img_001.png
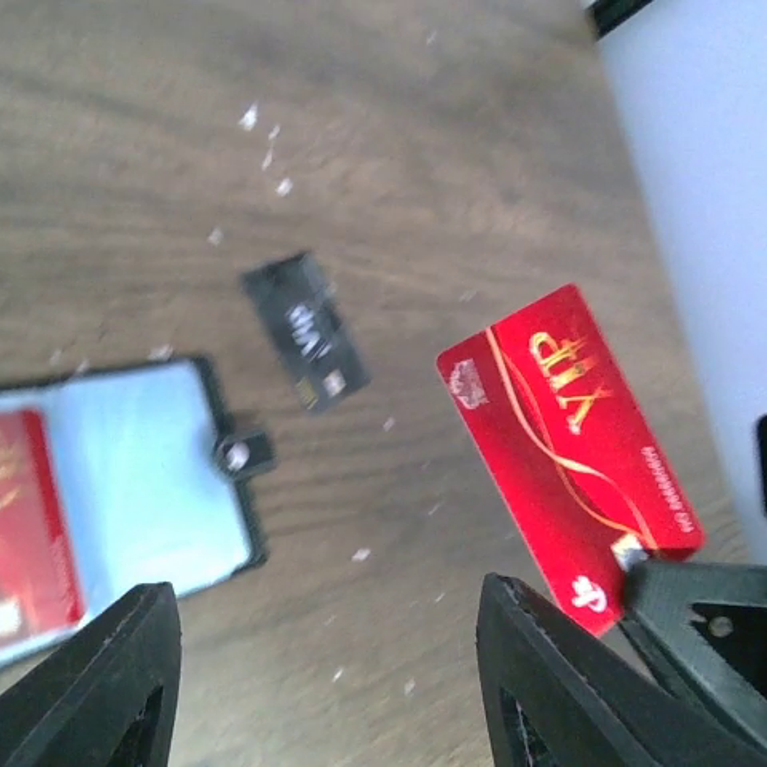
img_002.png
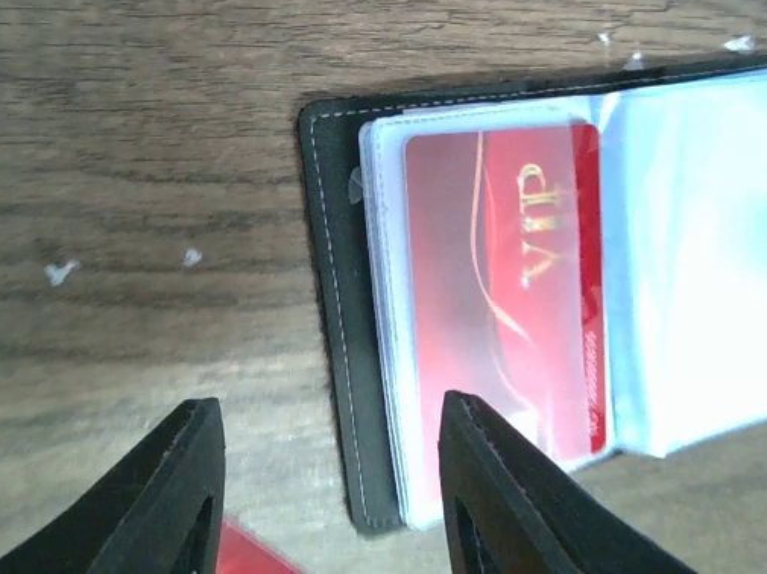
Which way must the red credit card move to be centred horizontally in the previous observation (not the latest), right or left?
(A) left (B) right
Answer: (A) left
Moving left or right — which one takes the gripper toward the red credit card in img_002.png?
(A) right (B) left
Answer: (A) right
